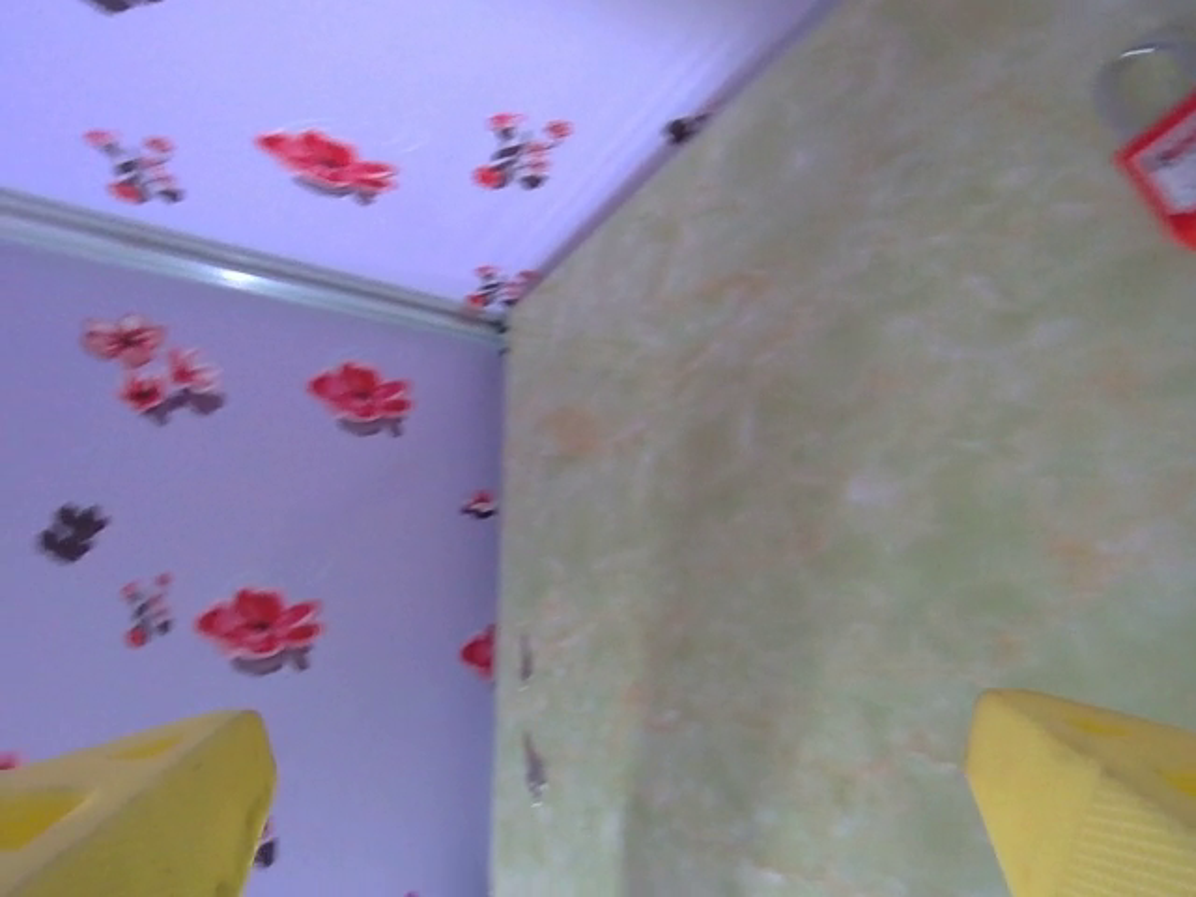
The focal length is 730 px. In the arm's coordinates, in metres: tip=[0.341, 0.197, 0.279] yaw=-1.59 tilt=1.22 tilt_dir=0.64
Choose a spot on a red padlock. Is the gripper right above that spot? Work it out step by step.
Red padlock: at (1168, 157)
Spot straight below the gripper: right of the picture
Error right in the picture ≈ 0.015 m (measured parallel to the ground, though from here the point appears left of the landing spot)
Error up in the picture ≈ 0.194 m
Picture right, in the arm's axes = (cos(yaw), sin(yaw)) = (cos(-1.59), sin(-1.59)) = (-0.019, -1.000)
Picture up, in the arm's axes = (-sin(yaw), cos(yaw)) = (1.000, -0.019)
Move = error right × picture right + error up × picture up = 0.015 × (-0.019, -1.000) + 0.194 × (1.000, -0.019) = (0.194, -0.019) m
Target = tip + move = (0.341, 0.197) + (0.194, -0.019) = (0.535, 0.178) m
Distance to move = √(0.194² + (-0.019)²) = 0.195 m
Lined up (within 0.02 m)? 0.195 ≥ 0.02, so no
